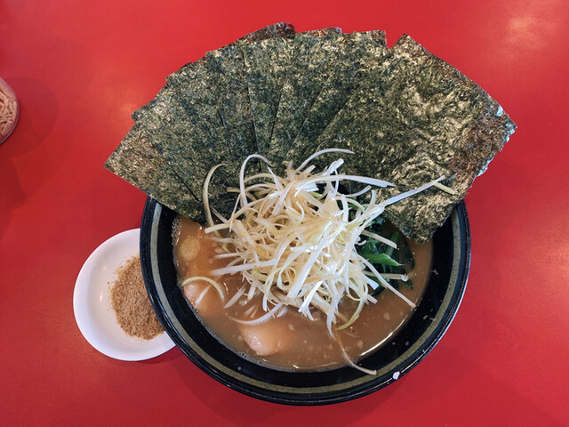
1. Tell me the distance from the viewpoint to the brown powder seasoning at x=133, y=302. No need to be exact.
15in.
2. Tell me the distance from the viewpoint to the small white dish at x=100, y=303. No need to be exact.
16in.
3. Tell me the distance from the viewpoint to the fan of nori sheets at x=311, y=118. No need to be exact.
15in.
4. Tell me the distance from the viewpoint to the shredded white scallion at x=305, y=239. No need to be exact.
14in.
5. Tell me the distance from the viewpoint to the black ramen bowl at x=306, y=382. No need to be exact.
14in.
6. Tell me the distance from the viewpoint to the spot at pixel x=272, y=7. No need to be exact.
18in.
